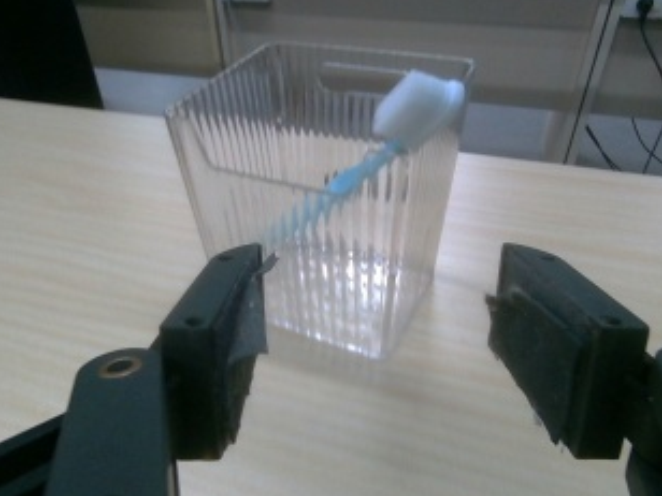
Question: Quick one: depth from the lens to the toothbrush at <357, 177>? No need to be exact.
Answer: 17 centimetres

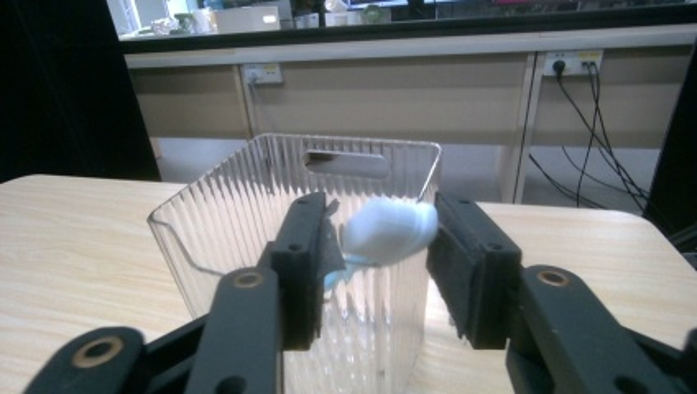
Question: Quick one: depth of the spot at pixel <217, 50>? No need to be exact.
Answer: 106 centimetres

